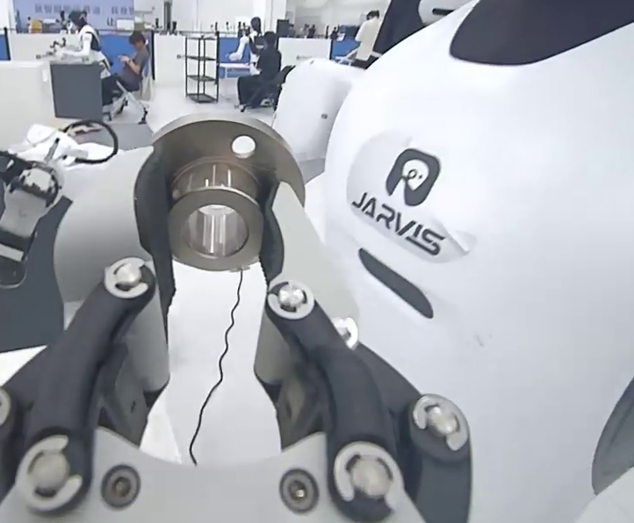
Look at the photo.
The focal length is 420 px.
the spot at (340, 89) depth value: 43.7 cm
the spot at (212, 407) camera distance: 154.0 cm
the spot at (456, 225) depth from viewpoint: 24.2 cm
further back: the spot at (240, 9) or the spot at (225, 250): the spot at (240, 9)
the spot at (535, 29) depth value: 26.0 cm
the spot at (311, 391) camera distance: 8.5 cm
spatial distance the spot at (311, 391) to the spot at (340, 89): 40.7 cm
